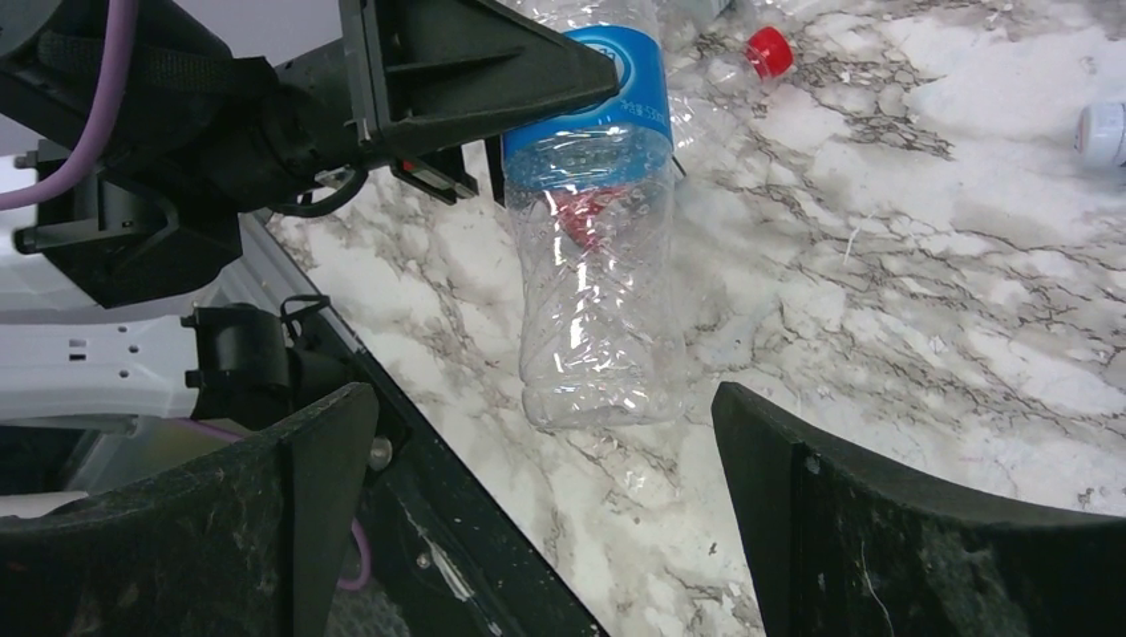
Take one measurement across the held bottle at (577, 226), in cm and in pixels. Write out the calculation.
Physical size ~ 5.9 cm
Endpoints: (513, 230), (670, 221)
Apparent size = sqrt((670 - 513)**2 + (230 - 221)**2) = 157 px
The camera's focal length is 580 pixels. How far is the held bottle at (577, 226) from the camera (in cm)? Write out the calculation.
Depth = focal length * physical size / apparent size = 580 * 5.9 / 157 = 21.8 cm
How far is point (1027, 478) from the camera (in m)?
0.302
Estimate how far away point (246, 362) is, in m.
0.424
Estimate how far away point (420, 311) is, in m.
0.526
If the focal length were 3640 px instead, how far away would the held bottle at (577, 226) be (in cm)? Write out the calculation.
Depth = focal length * physical size / apparent size = 3640 * 5.9 / 157 = 136.8 cm
